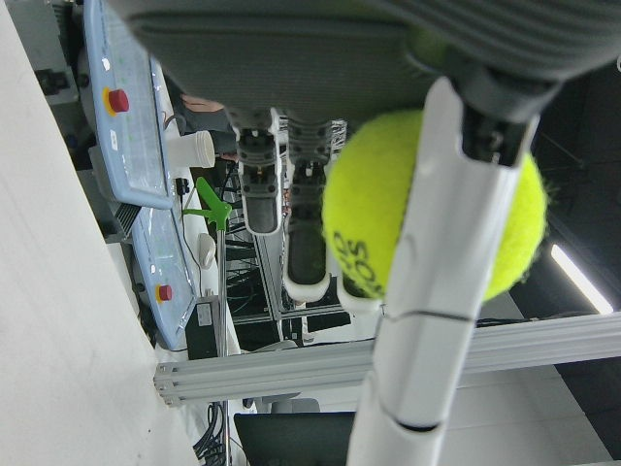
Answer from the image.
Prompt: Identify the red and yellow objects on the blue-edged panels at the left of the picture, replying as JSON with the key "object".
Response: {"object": "push buttons"}

Prompt: What depth does the camera see the spot at (97, 25) at? Tell me briefly.
Response: The camera is 57.0 centimeters from the spot at (97, 25).

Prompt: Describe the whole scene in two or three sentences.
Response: A robotic hand with white and dark grey fingers holds a yellow-green tennis ball close to the camera. The view is tilted on its side, with a white surface at the left and a metal frame bar crossing behind the hand. In the background are blue-edged panels with red buttons, a white cup, a green clamp-like item and a bright ceiling light.

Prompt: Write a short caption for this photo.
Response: Robotic hand gripping a tennis ball

Prompt: If I'm looking through this camera, how far away is the ball located at (388, 214)? Tell me briefly.
Response: About 9.6 centimeters from the camera.

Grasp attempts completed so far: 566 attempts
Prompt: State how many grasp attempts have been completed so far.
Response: So far, 566 grasp attempts have been completed.

